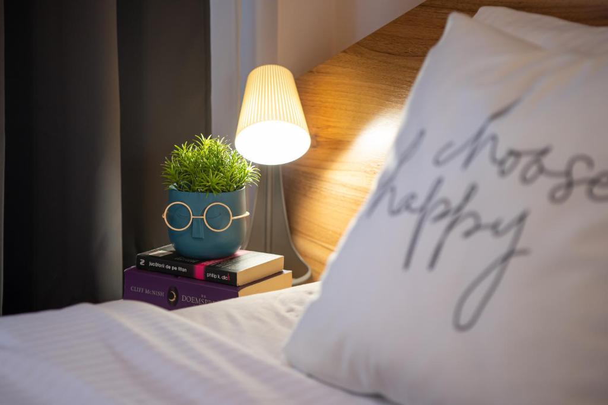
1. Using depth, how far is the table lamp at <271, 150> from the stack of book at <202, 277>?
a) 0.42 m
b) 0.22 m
b)
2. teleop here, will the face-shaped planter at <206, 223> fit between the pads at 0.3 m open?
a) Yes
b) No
a)
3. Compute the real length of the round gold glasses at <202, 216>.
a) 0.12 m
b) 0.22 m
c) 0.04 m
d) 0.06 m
a)
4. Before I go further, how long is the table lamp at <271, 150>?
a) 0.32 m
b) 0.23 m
a)
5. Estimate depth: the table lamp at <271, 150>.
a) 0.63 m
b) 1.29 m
b)
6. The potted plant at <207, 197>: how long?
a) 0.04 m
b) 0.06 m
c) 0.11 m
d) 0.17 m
d)
